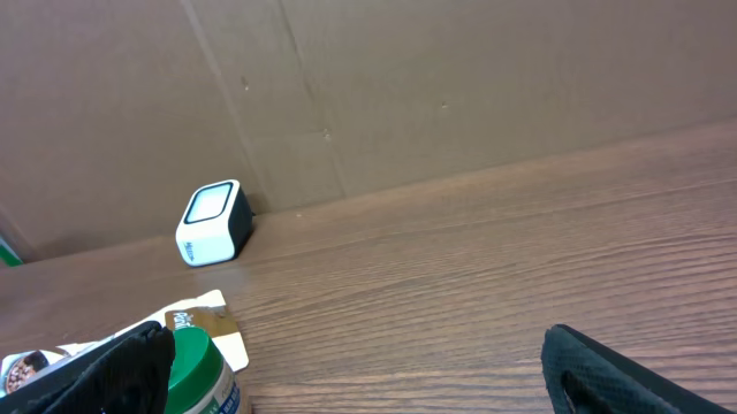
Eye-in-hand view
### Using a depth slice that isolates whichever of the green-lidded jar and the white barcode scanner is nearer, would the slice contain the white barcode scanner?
no

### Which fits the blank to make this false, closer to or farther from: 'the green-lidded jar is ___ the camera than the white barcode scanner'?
farther from

